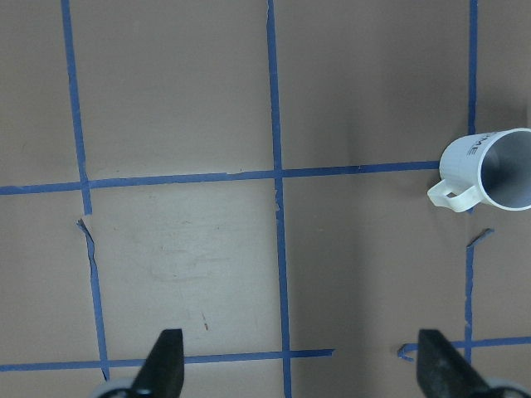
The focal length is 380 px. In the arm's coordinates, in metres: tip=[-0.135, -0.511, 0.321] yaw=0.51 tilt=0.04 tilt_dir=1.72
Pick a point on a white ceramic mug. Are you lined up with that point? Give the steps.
White ceramic mug: at (496, 166)
Going straight down, the gripper lands at: (276, 226)
Error right in the picture ≈ 0.271 m
Error up in the picture ≈ 0.069 m
Picture right, in the arm's axes = (cos(yaw), sin(yaw)) = (cos(0.51), sin(0.51)) = (0.873, 0.488)
Picture up, in the arm's axes = (-sin(yaw), cos(yaw)) = (-0.488, 0.873)
Move = error right × picture right + error up × picture up = 0.271 × (0.873, 0.488) + 0.069 × (-0.488, 0.873) = (0.203, 0.192) m
Goal = tip + move = (-0.135, -0.511) + (0.203, 0.192) = (0.068, -0.319) m
Length of the move = √(0.203² + 0.192²) = 0.279 m
Lined up (within 0.02 m)? 0.279 ≥ 0.02, so no
